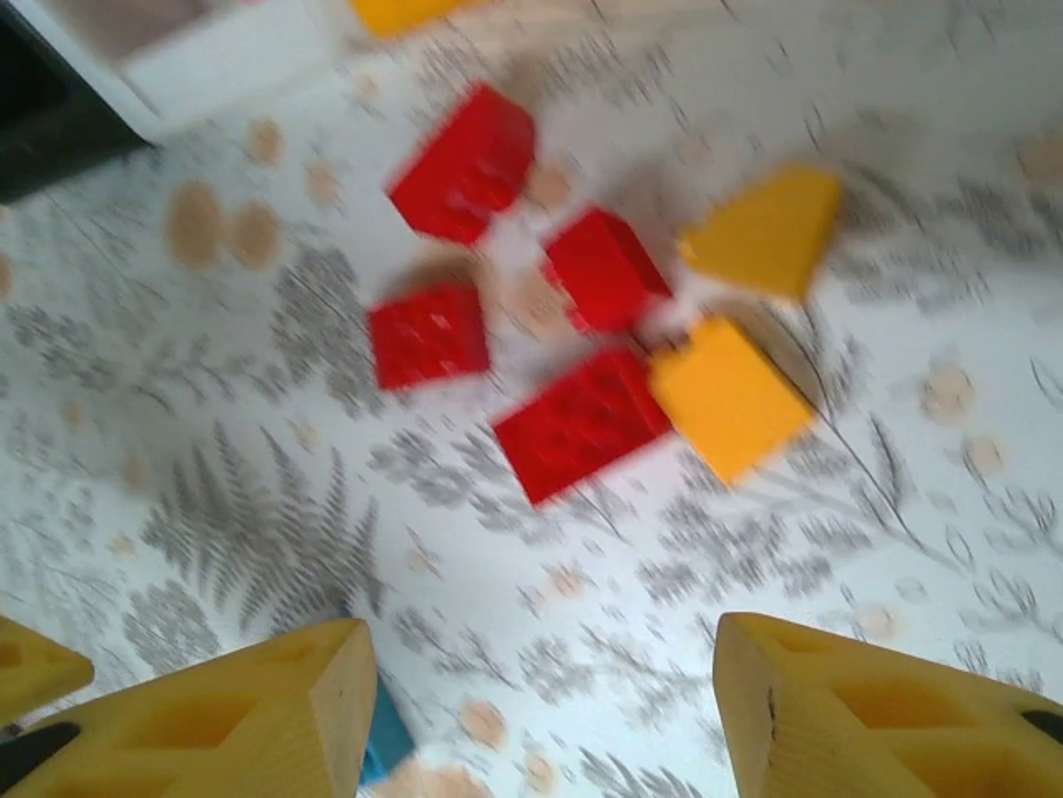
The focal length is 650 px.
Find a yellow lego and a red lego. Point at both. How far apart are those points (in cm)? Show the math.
Yellow lego: at (721, 391), depth ~ 18.3 cm
Red lego: at (467, 173), depth ~ 19.8 cm
Offset in the image plane ~ 9.9 cm
Depth offset = 19.8 - 18.3 = 1.5 cm
Distance = sqrt(offset in the image plane**2 + depth offset**2) = sqrt(9.9**2 + 1.5**2) = 10.0 cm
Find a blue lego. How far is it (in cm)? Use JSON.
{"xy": [389, 747], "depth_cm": 25.2}
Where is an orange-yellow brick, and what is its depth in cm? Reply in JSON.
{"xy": [382, 25], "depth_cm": 20.6}
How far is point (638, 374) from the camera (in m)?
0.192
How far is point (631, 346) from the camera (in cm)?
20.9
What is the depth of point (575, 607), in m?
0.226
